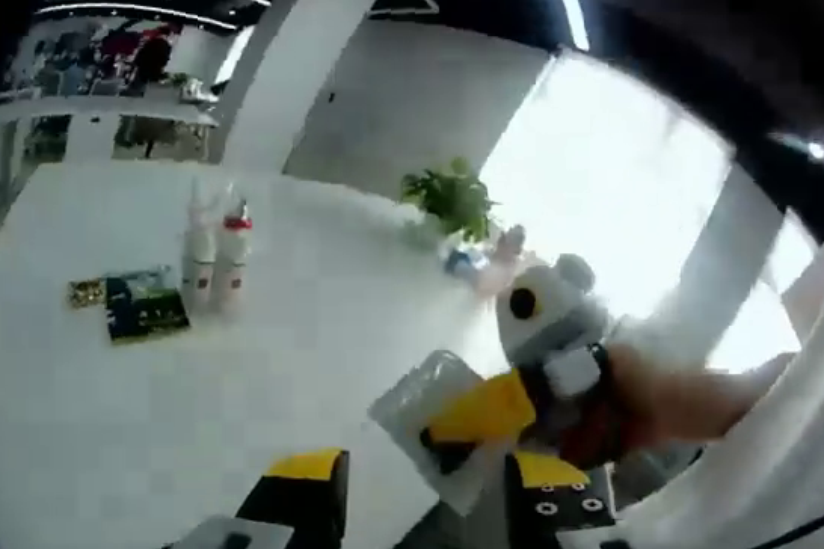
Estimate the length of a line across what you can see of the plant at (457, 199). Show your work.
True span ≈ 31.2 cm
Opposite edges: (424, 172), (489, 224)
Span in pixels = √((489 − 424)² + (224 − 172)²) = 83 px
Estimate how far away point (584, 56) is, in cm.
181.7
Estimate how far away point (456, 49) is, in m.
2.262
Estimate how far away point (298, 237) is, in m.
0.711
